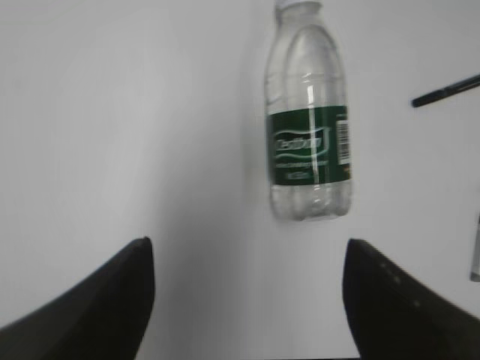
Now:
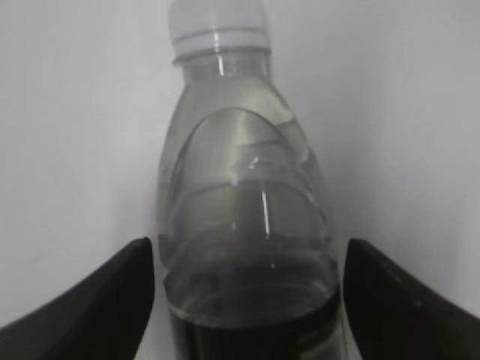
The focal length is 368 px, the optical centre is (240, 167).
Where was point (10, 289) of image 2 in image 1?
[153, 133]
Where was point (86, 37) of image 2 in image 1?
out of view
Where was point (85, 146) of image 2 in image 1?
[202, 52]
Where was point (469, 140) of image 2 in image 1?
[395, 59]
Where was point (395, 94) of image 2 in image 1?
[360, 34]
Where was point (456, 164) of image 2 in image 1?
[390, 71]
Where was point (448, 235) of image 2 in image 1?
[387, 109]
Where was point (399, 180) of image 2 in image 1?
[363, 78]
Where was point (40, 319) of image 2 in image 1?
on the gripper
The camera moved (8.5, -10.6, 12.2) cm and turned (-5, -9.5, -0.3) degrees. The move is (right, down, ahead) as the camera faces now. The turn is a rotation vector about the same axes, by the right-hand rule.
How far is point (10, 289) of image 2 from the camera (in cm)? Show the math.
Match in image 1: (153, 133)
Lens distortion: small
Without the rotation = (153, 133) rotated by (5, 9.5, 0.3) degrees = (215, 101)
Disparity in x = 215 - 10 = 205 px
Pixels from centre = 215 - 240 = -25 px
Depth = (focal length × move right - pixels from centre × move ahead) / disparity = (368 × 8.5 - (-25) × 12.2) / 205 = (3128 - (-305)) / 205 = 3433 / 205 = 16.7 cm
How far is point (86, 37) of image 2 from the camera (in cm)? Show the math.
Match in image 1: out of view, so can't triangulate
Estimated depth ≈ 15.3 cm
